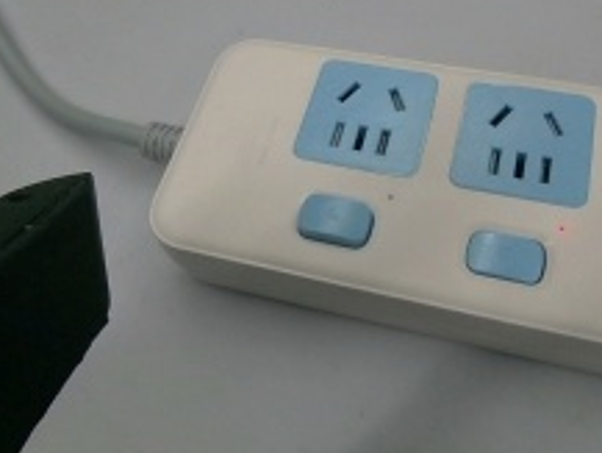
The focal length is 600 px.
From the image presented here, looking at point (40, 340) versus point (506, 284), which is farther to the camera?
point (506, 284)

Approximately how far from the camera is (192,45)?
22.5cm

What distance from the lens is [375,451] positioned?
0.16 metres

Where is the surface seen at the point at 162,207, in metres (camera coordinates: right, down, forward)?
(-0.036, -0.005, 0.163)

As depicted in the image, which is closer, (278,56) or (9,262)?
(9,262)

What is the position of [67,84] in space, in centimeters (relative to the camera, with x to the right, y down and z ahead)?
(-8.6, -5.3, 22.7)

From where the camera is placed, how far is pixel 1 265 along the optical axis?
0.235 feet

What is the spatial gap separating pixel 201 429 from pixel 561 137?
0.400ft

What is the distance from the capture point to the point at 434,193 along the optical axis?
0.493ft

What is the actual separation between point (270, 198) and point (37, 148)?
104mm

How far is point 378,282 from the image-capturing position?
14.4cm

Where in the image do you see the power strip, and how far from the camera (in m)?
(459, 187), 0.149 m

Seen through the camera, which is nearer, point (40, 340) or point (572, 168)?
point (40, 340)

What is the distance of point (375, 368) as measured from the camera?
0.17m

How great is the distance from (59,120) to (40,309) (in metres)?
0.16

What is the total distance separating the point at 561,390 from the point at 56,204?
5.15 inches

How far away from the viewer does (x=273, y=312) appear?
0.577 feet

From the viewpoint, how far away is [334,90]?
0.17m
